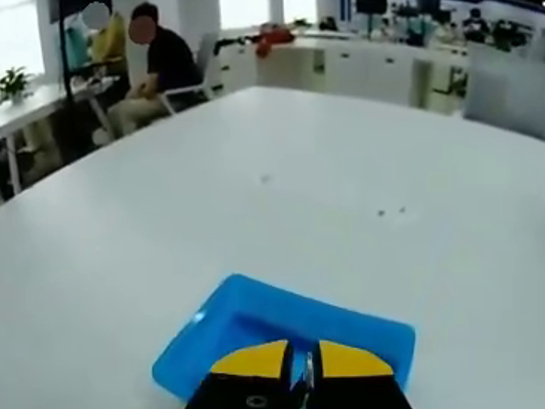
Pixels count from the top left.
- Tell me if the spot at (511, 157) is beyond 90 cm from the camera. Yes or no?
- No
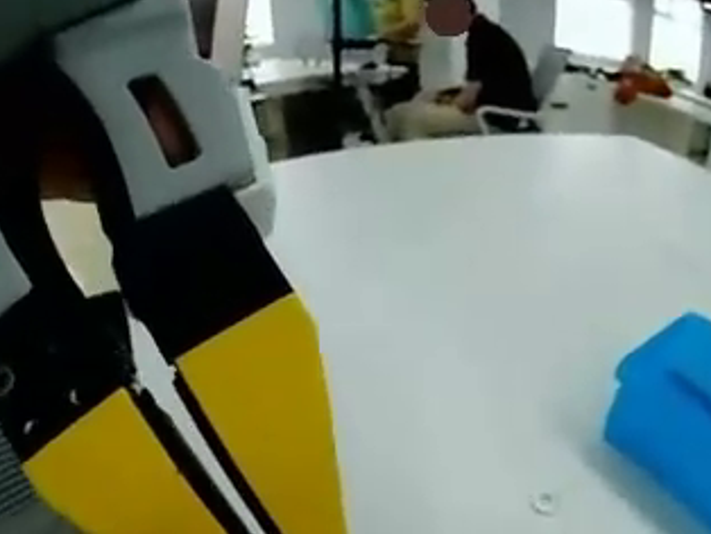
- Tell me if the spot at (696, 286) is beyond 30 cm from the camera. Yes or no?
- Yes
